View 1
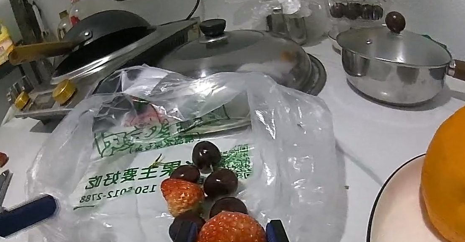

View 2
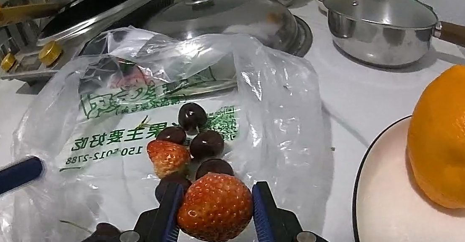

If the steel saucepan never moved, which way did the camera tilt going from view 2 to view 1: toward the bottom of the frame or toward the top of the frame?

toward the top of the frame

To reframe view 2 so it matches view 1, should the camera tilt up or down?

up

